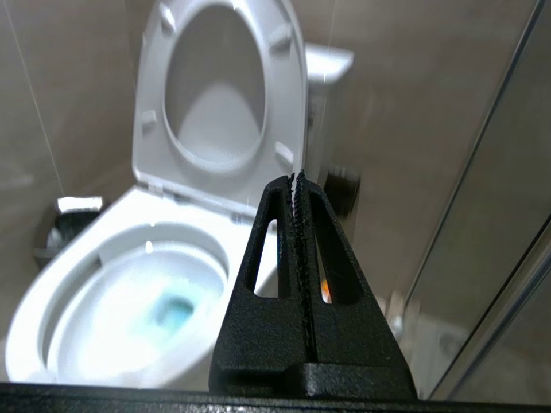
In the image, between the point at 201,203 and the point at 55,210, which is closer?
the point at 201,203

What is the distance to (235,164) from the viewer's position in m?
0.758

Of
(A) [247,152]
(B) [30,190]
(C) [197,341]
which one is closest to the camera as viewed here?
(C) [197,341]

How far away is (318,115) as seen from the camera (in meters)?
0.702

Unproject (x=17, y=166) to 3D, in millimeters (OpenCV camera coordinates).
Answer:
(-640, -99, 878)

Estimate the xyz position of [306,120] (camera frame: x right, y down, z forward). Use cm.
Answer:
(5.5, -15.7, 68.4)

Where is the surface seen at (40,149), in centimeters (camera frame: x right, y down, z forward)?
(-61.0, -14.8, 92.2)

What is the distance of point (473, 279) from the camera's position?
0.990 metres

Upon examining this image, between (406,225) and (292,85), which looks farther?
(406,225)

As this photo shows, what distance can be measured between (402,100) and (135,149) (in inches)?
24.42

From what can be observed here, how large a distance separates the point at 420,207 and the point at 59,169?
977 mm

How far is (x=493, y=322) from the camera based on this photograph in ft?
1.383

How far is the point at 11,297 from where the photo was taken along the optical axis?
0.962 meters

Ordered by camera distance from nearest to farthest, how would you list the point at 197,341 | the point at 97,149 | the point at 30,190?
the point at 197,341
the point at 30,190
the point at 97,149

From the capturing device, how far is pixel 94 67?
1.004 meters

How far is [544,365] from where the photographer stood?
1.031 meters

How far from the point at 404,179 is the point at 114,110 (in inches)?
33.97

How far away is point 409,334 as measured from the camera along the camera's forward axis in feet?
3.461

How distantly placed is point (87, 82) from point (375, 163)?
809mm

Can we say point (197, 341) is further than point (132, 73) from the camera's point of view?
No

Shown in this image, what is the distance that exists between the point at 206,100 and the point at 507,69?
600mm

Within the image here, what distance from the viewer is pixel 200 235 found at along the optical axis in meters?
0.794

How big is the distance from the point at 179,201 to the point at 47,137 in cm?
42.3
